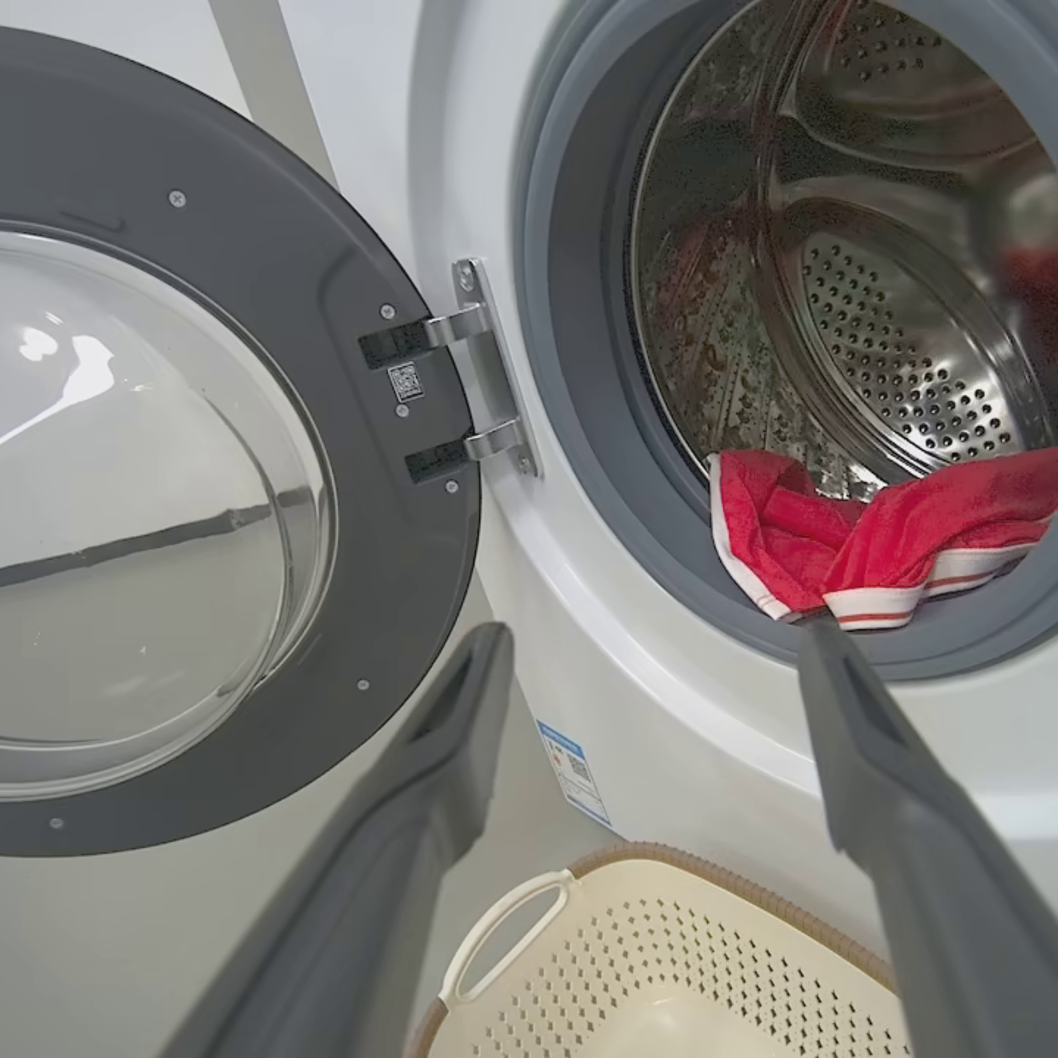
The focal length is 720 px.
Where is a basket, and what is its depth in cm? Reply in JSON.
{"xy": [675, 964], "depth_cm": 50.6}
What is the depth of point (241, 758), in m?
0.449
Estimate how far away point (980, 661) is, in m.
0.305
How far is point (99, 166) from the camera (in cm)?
33.1
